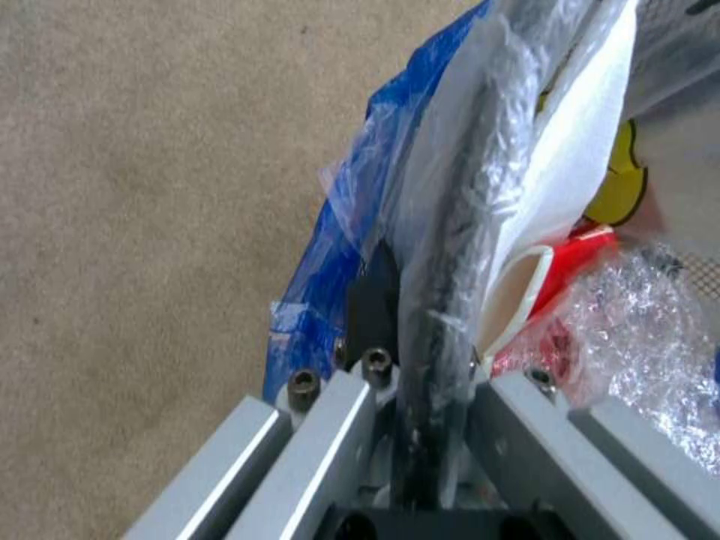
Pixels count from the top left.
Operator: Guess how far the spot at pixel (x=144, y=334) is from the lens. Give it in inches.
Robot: 13.0 in
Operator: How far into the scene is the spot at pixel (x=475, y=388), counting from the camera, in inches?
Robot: 3.7 in
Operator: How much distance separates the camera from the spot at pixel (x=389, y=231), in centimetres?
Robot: 13.1 cm
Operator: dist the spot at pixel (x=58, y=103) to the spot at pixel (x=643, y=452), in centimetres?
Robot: 45.2 cm
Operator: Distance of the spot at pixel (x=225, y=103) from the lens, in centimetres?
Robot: 39.6 cm
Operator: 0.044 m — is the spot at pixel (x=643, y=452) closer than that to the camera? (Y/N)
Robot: N
